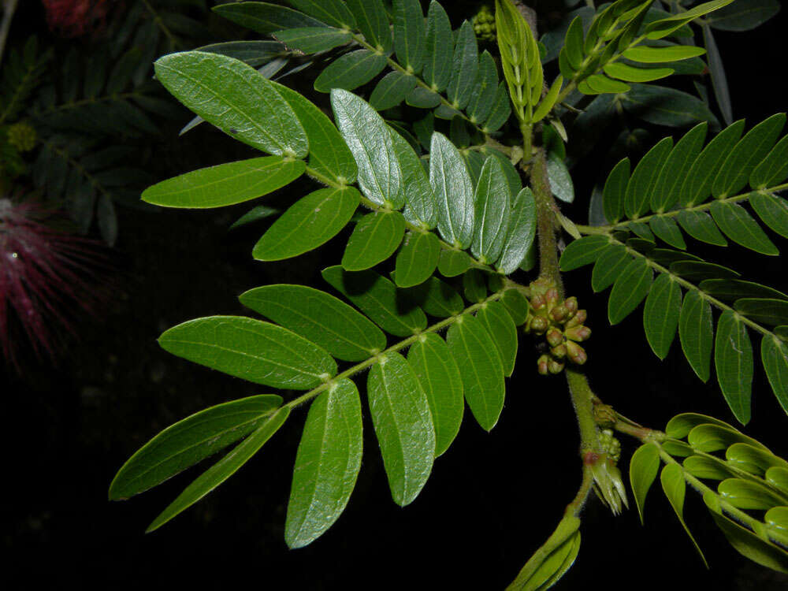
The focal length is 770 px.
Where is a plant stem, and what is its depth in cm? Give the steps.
Location: (545, 220)
Opposite edges: (537, 149), (561, 294)
Apparent size = sqrt((561 - 537)^2 + (294 - 149)^2) = 147 px
True size: about 2.7 cm
Distance = focal length * true size / apparent size = 770 * 2.7 / 147 = 14.1 cm
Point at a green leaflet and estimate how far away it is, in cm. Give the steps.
Location: (191, 443)
Opposite edges: (109, 488), (276, 395)
Apparent size = sqrt((276 - 109)^2 + (488 - 395)^2) = 191 px
True size: about 2.7 cm
Distance = focal length * true size / apparent size = 770 * 2.7 / 191 = 10.9 cm
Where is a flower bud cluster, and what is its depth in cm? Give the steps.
Location: (556, 327)
Opposite edges: (542, 279), (563, 369)
Apparent size = sqrt((563 - 542)^2 + (369 - 279)^2) = 92 px
True size: about 1.6 cm
Distance = focal length * true size / apparent size = 770 * 1.6 / 92 = 13.4 cm
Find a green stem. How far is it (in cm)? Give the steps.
Location: (391, 349)
Opposite edges: (287, 406), (503, 291)
Apparent size = sqrt((503 - 287)^2 + (406 - 291)^2) = 245 px
True size: about 3.8 cm
Distance = focal length * true size / apparent size = 770 * 3.8 / 245 = 11.9 cm
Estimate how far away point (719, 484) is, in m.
0.122
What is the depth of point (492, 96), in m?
0.143
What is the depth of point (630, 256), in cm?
14.4
